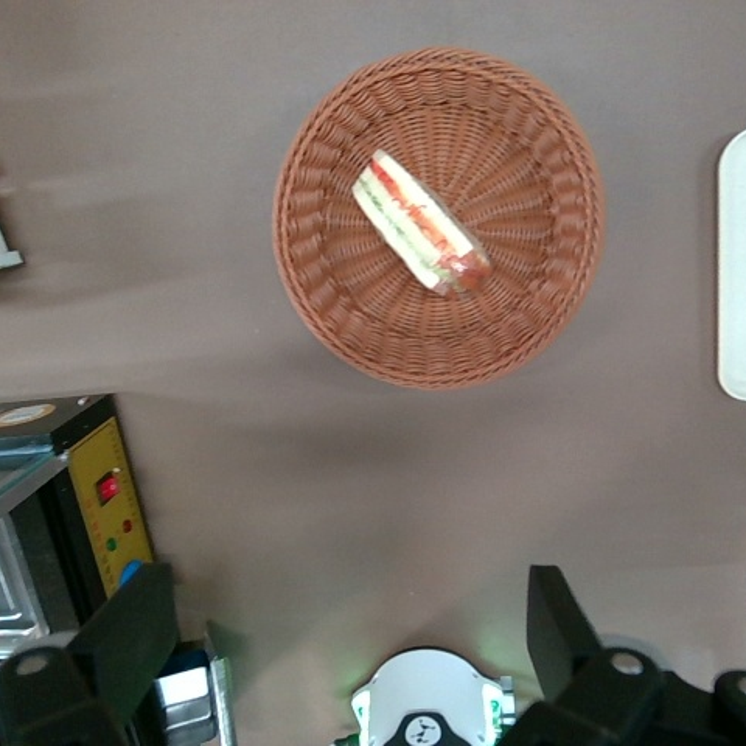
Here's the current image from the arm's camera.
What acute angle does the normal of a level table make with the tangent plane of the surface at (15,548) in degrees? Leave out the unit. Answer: 87
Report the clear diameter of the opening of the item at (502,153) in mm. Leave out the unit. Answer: 273
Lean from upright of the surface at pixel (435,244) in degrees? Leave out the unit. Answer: 48
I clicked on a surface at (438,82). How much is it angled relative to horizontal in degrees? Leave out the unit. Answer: 64
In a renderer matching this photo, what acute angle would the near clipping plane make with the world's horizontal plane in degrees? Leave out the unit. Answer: 17
